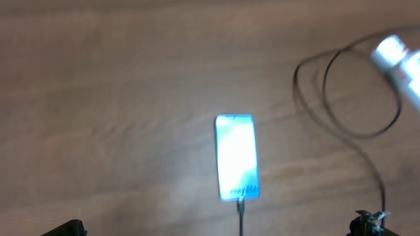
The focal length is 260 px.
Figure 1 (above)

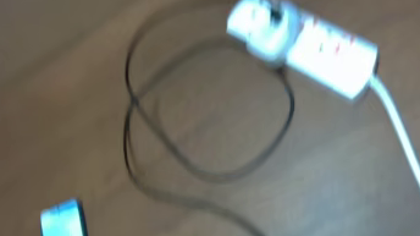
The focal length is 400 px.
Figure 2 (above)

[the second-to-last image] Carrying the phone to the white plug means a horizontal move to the right in the frame.
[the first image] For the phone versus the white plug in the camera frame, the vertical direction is down.
